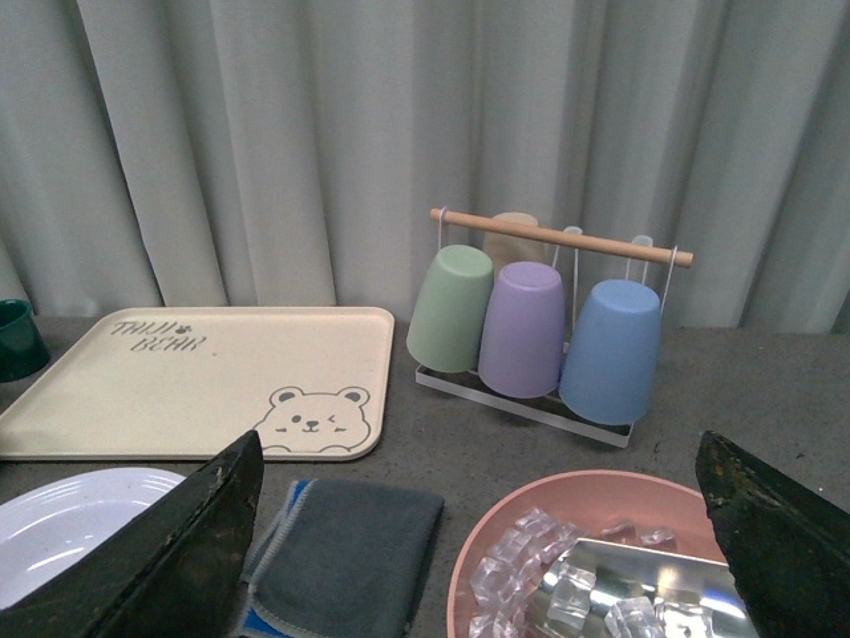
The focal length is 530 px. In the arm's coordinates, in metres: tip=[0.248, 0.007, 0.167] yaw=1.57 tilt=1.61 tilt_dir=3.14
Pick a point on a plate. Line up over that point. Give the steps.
Plate: at (51, 525)
Going straight down, the gripper lands: below the picture
Gap right in the picture: about -0.300 m
Gap up in the picture: about 0.203 m
Picture right, in the arm's axes = (cos(yaw), sin(yaw)) = (cos(1.57), sin(1.57)) = (0.001, 1.000)
Picture up, in the arm's axes = (-sin(yaw), cos(yaw)) = (-1.000, 0.001)
Move = gap right * picture right + gap up * picture up = -0.300 * (0.001, 1.000) + 0.203 * (-1.000, 0.001) = (-0.203, -0.300) m
Target = tip + move = (0.248, 0.007) + (-0.203, -0.300) = (0.045, -0.293) m
Length of the move = sqrt((-0.203)^2 + (-0.300)^2) = 0.362 m
Lined up before the move (within 0.02 m)? 0.362 >= 0.02, so no
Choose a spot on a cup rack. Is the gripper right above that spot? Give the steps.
Cup rack: at (547, 408)
Going straight down, the gripper lands: below the picture
Gap right in the picture: about 0.104 m
Gap up in the picture: about 0.341 m
Picture right, in the arm's axes = (cos(yaw), sin(yaw)) = (cos(1.57), sin(1.57)) = (0.001, 1.000)
Picture up, in the arm's axes = (-sin(yaw), cos(yaw)) = (-1.000, 0.001)
Move = gap right * picture right + gap up * picture up = 0.104 * (0.001, 1.000) + 0.341 * (-1.000, 0.001) = (-0.341, 0.104) m
Target = tip + move = (0.248, 0.007) + (-0.341, 0.104) = (-0.093, 0.111) m
Length of the move = sqrt((-0.341)^2 + 0.104^2) = 0.357 m
Lined up (within 0.02 m)? 0.357 >= 0.02, so no
